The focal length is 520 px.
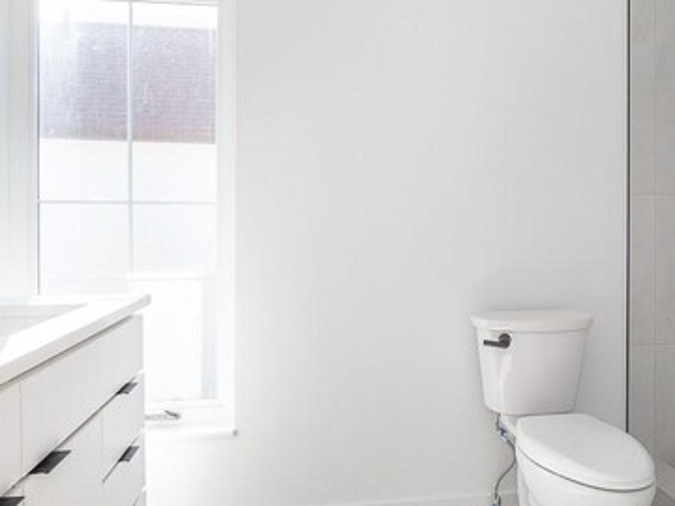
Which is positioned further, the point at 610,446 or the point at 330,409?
the point at 330,409

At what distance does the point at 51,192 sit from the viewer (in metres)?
2.01

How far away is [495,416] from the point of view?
198 centimetres

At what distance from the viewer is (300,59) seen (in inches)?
72.7

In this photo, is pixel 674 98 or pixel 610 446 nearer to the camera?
pixel 610 446

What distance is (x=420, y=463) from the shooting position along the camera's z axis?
78.2 inches

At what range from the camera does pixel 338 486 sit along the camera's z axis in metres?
1.97

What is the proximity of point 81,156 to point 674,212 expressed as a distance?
2.28 metres

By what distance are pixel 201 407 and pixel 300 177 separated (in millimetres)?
934

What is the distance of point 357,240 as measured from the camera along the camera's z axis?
1914 mm

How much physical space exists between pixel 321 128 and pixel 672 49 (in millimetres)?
1431

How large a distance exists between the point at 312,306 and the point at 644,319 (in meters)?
1.31

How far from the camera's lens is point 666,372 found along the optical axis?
2010mm

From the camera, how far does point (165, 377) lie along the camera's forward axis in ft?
6.83

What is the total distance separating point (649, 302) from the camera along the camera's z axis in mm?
1980

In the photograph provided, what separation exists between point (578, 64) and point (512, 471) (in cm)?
159

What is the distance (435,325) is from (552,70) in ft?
3.53

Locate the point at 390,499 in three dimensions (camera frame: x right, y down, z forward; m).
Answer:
(0.21, 0.90, 1.99)

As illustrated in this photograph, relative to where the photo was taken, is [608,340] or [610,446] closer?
[610,446]

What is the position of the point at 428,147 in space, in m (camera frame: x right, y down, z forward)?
(0.35, -0.40, 1.90)

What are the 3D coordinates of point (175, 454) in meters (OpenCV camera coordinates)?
(-0.54, 0.69, 1.95)
